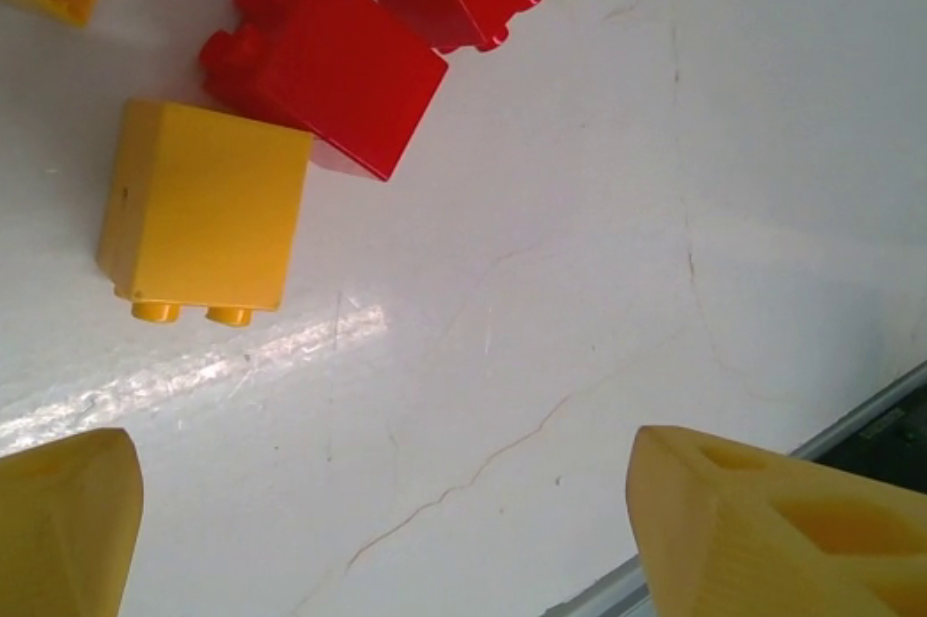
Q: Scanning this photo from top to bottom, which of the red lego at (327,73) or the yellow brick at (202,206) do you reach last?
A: The yellow brick.
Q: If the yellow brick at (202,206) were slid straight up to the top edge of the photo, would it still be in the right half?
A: No.
